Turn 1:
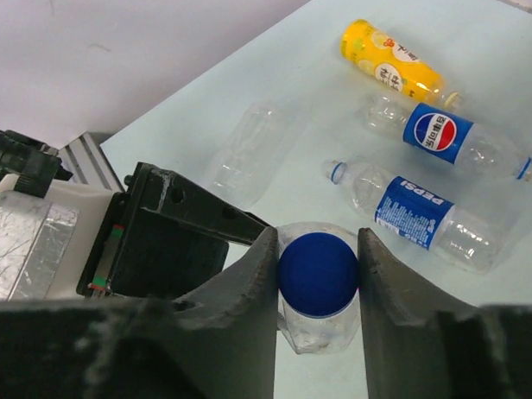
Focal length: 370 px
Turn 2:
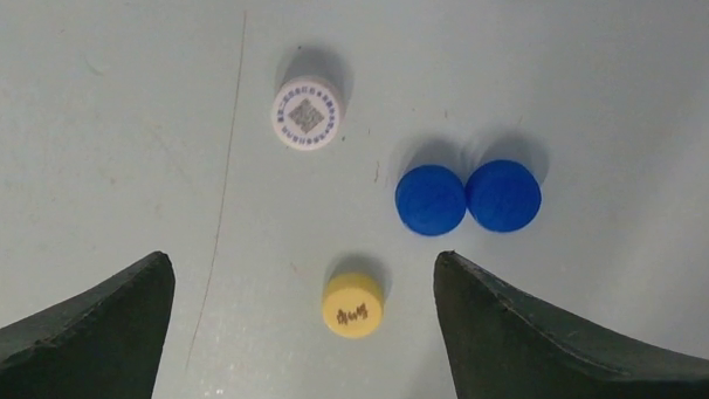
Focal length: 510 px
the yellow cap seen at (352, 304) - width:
3 cm
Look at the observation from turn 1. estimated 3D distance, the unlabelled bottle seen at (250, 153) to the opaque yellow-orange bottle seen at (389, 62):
25 cm
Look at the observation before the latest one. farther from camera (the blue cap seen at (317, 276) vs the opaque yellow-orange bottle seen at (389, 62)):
The opaque yellow-orange bottle
